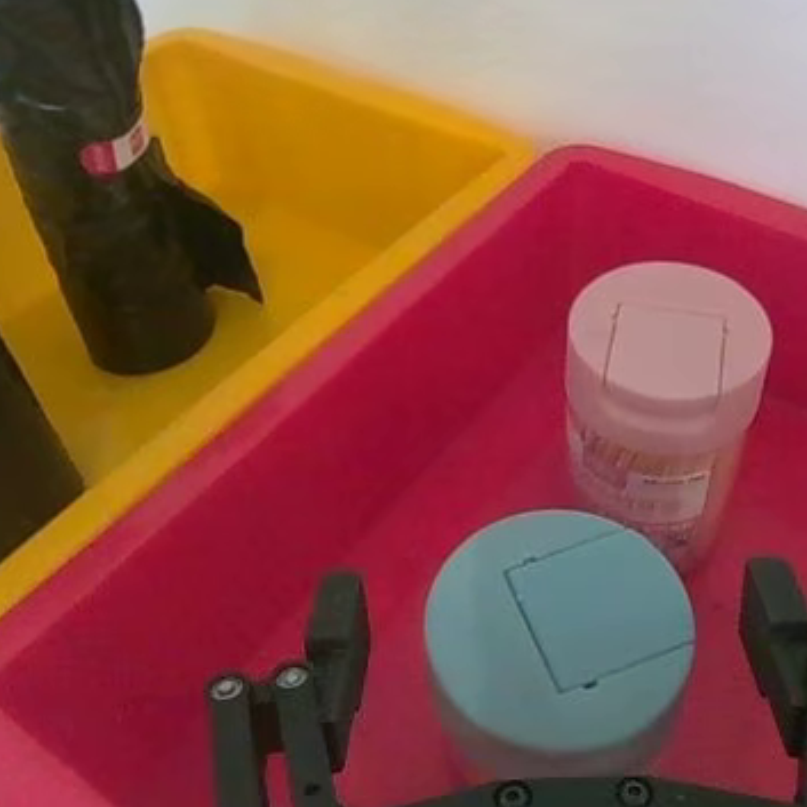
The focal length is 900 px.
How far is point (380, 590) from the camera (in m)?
0.26
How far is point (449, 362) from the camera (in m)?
0.27
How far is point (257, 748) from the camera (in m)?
0.14
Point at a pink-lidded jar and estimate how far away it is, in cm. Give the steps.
Pixel: (668, 348)
Opposite edges: (568, 379), (744, 435)
Apparent size = sqrt((744 - 568)^2 + (435 - 379)^2) = 185 px
Actual size: about 4.5 cm
Distance = focal length * actual size / apparent size = 900 * 4.5 / 185 = 21.9 cm
